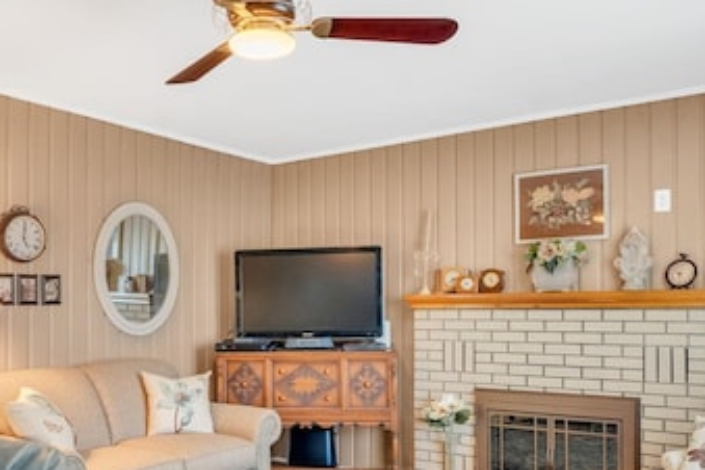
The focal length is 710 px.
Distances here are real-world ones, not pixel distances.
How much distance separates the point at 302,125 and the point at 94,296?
1.74 meters

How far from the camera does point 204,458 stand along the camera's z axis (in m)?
3.53

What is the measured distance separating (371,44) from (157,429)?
2360 mm

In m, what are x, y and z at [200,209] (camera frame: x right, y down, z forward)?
(-1.10, -0.18, 5.11)

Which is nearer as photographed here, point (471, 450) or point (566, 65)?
point (566, 65)

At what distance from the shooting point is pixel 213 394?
479 centimetres

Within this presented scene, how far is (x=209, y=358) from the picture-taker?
511 cm

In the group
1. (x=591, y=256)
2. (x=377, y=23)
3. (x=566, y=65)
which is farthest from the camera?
(x=591, y=256)

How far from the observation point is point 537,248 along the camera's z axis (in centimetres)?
458

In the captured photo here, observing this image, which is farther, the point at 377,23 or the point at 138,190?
the point at 138,190

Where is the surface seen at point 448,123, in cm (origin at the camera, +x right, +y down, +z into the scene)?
(60, -71, 485)

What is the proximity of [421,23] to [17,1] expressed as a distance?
61.7 inches

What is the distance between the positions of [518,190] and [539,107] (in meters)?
0.54

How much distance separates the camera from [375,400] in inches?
183

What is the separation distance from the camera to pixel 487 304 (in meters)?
4.69

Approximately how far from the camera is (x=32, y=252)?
12.6ft

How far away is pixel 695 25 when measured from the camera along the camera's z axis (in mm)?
3342

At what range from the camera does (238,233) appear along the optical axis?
17.9 ft

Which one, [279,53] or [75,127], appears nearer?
[279,53]

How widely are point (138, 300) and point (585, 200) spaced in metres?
2.87

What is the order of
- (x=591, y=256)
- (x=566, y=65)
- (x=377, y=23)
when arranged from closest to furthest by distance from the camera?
(x=377, y=23)
(x=566, y=65)
(x=591, y=256)

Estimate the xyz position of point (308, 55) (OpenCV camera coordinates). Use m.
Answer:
(-0.22, -0.84, 3.48)

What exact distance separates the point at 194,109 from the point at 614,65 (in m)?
2.30
